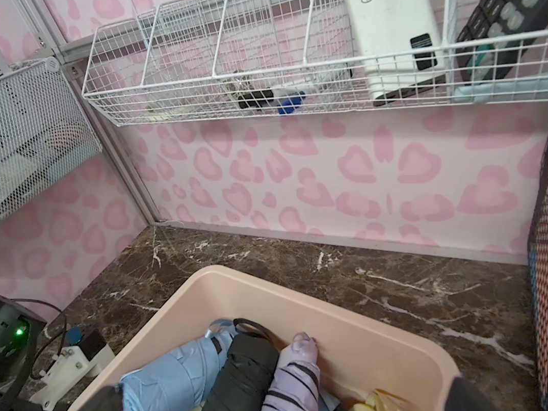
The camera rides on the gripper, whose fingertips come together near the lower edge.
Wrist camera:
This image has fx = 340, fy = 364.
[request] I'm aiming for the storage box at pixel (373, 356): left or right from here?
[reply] It's right for the storage box at pixel (373, 356).
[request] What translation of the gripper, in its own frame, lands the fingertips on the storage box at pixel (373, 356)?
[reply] Shift 90 mm right, 158 mm down and 159 mm forward.
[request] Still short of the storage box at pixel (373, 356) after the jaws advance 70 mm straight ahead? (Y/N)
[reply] Y
